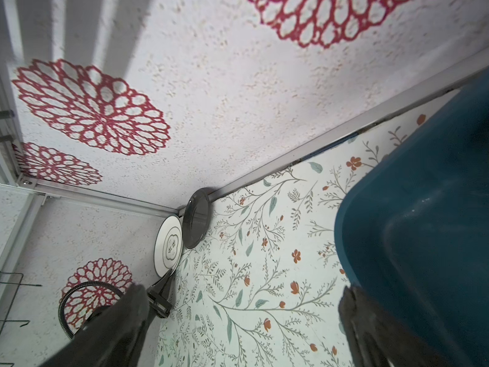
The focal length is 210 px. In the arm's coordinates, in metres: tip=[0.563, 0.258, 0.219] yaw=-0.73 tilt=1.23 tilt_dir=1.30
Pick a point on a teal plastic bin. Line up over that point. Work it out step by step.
Teal plastic bin: pixel (435, 224)
Spot straight below the gripper: (403, 303)
Error right in the picture ≈ 0.050 m
Error up in the picture ≈ 0.058 m
Picture right, in the arm's axes = (cos(yaw), sin(yaw)) = (cos(-0.73), sin(-0.73)) = (0.745, -0.667)
Picture up, in the arm's axes = (-sin(yaw), cos(yaw)) = (0.667, 0.745)
Move = error right × picture right + error up × picture up = 0.050 × (0.745, -0.667) + 0.058 × (0.667, 0.745) = (0.076, 0.010) m
New position = tip + move = (0.563, 0.258) + (0.076, 0.010) = (0.639, 0.268) m
Length of the move = √(0.076² + 0.010²) = 0.077 m
Lined up to begin with (within 0.02 m)? 0.077 ≥ 0.02, so no
